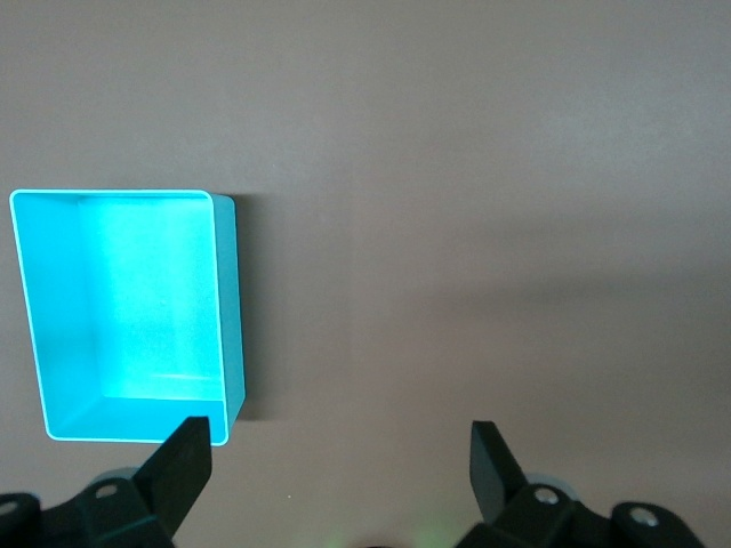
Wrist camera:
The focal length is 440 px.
### Which sits closer to the camera, the surface at (701, 526) or the surface at (216, 33), in this frame? Tell me briefly.
The surface at (216, 33) sits closer.

### Let me know the depth of the surface at (428, 154). Tell me briefly.
Approximately 0.575 m.

### Is the surface at (270, 90) in excess of 0.2 m from the lens? Write 1 for yes and 0 for no.
1

### Tell me the distance from the viewpoint to the surface at (6, 298). Tell me briefly.
Its depth is about 0.637 m.

